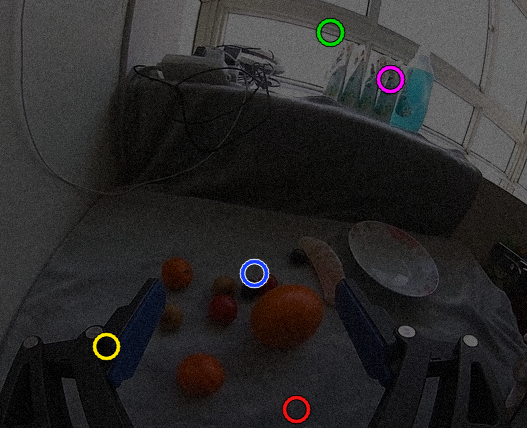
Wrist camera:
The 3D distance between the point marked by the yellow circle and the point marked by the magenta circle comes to 94.3 cm.
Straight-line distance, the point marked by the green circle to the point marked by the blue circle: 113.7 cm.
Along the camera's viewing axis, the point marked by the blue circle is 31.4 cm out.
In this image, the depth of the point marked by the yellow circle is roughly 6.2 cm.
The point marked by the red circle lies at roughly 17.2 cm from the camera.
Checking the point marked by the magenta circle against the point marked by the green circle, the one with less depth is the point marked by the magenta circle.
